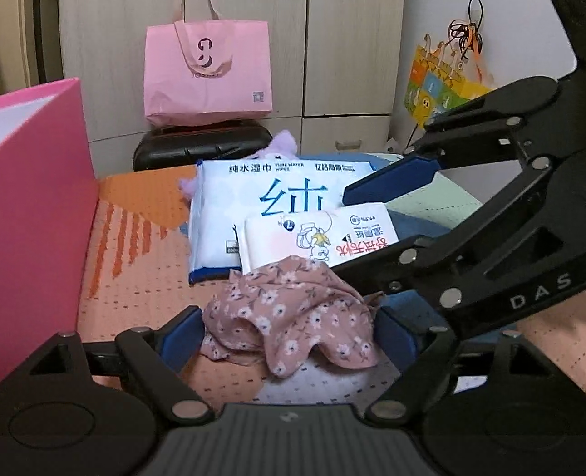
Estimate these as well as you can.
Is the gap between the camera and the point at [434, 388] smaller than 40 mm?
No.

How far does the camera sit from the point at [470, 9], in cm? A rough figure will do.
65 cm.

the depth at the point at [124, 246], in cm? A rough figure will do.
About 22 cm.

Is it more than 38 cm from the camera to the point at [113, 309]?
No.

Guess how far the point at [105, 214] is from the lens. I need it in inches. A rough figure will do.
10 in.

